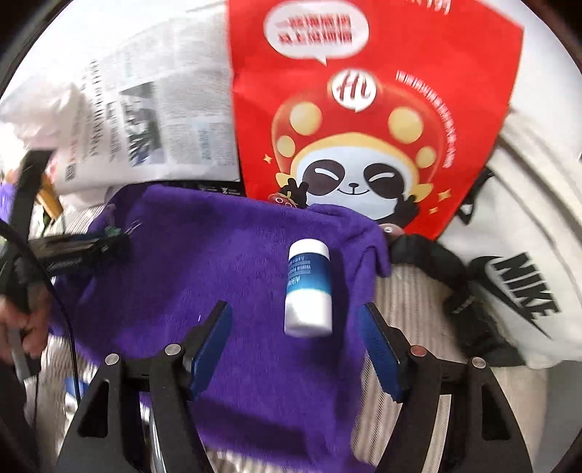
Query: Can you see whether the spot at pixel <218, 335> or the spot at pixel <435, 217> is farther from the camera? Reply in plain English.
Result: Of the pair the spot at pixel <218, 335> and the spot at pixel <435, 217>, the one farther out is the spot at pixel <435, 217>.
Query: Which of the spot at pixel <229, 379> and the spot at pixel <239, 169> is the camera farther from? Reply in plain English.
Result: Seen from the camera, of the spot at pixel <229, 379> and the spot at pixel <239, 169> the further one is the spot at pixel <239, 169>.
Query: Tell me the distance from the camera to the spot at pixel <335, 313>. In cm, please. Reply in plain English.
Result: The depth of the spot at pixel <335, 313> is 18.4 cm.
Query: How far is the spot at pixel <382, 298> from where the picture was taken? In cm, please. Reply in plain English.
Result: From where the picture was taken, the spot at pixel <382, 298> is about 20.2 cm away.
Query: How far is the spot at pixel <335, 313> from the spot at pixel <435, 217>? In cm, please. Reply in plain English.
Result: The distance from the spot at pixel <335, 313> to the spot at pixel <435, 217> is 14.1 cm.
